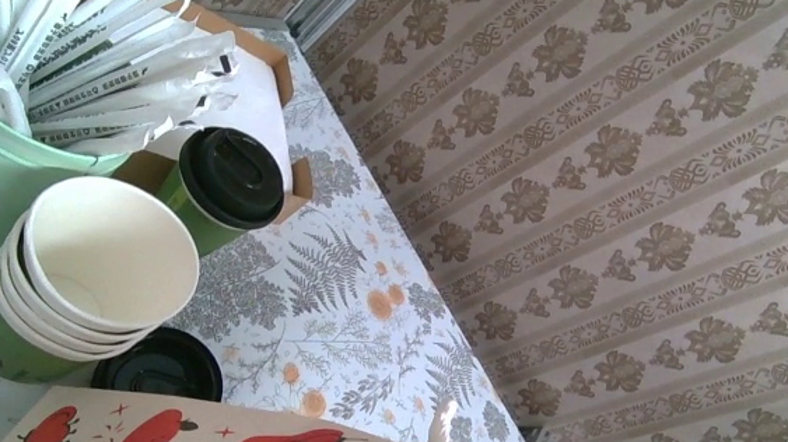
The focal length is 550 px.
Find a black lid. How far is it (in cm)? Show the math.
Pixel: (231, 174)
Endpoints: (191, 137), (273, 219)
Span in the image = sqrt((273 - 191)**2 + (219 - 137)**2) = 116 px
Physical span ~ 8.7 cm
Distance from the camera = focal length * physical span / span in the image = 550 * 8.7 / 116 = 41.2 cm
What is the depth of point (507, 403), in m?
0.89
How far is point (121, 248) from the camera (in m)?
0.33
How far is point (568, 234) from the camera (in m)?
0.75
